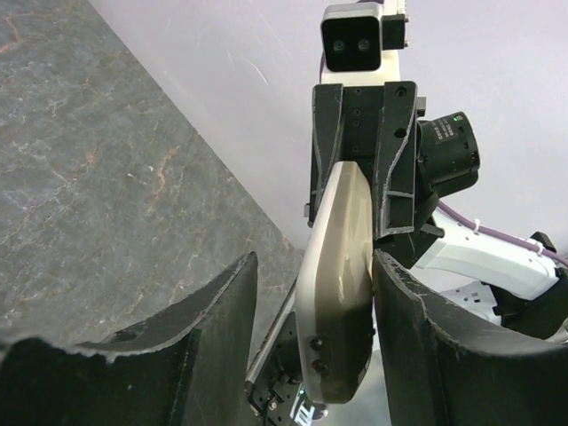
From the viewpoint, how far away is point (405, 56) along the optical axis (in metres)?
0.662

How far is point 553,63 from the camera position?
1.963ft

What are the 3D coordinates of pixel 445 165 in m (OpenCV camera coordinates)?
(0.140, -0.041, 0.320)

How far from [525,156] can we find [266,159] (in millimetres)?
505

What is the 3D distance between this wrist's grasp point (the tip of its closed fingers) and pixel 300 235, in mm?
703

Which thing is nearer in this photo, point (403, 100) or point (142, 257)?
point (403, 100)

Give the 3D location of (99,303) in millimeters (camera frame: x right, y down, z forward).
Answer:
(-207, 102, 452)

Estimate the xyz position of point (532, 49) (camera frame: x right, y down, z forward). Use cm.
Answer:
(41.7, -27.5, 59.9)

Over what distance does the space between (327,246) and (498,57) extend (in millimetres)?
670

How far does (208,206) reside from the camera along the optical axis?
68.9cm

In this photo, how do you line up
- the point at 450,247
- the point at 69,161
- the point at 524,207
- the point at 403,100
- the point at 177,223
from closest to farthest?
1. the point at 403,100
2. the point at 450,247
3. the point at 69,161
4. the point at 177,223
5. the point at 524,207

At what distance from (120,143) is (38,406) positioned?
63.2 cm

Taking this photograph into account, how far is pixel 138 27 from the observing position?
2.563ft

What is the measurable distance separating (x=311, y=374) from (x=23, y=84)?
23.47 inches

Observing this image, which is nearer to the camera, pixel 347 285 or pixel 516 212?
pixel 347 285

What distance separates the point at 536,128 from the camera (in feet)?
2.113

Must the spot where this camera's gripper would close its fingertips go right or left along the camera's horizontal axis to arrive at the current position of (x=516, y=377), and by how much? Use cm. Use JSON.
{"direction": "right", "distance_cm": 1.6}

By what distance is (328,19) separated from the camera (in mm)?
262

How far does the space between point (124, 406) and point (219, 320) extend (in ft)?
0.117

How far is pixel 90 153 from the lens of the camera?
56.3cm

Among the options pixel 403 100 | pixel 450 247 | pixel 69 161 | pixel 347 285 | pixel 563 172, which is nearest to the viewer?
pixel 347 285

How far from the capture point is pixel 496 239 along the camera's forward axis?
1.381 feet

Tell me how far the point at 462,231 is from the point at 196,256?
1.276 feet

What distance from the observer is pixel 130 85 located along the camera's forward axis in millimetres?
710

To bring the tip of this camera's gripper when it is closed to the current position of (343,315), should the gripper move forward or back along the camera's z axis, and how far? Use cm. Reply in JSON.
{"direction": "back", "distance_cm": 3.9}

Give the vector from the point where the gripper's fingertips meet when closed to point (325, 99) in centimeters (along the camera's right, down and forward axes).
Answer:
(1.7, -9.7, 11.2)

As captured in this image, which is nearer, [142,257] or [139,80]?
[142,257]
